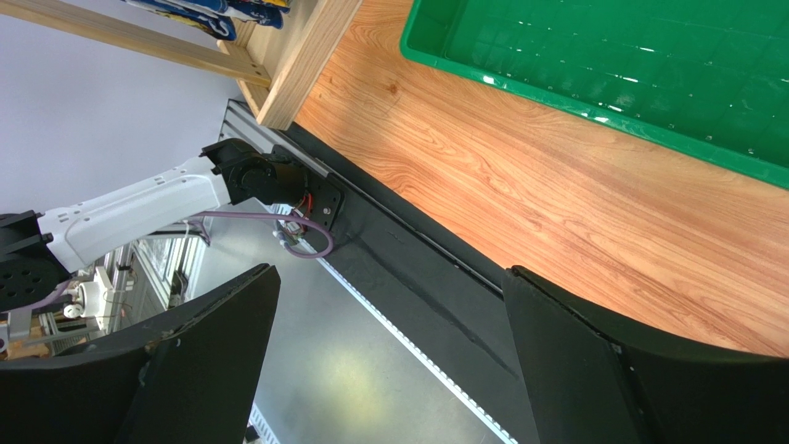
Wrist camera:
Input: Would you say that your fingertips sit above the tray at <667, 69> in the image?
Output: no
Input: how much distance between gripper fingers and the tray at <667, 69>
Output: 32.4 cm
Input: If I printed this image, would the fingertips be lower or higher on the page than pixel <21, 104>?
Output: lower
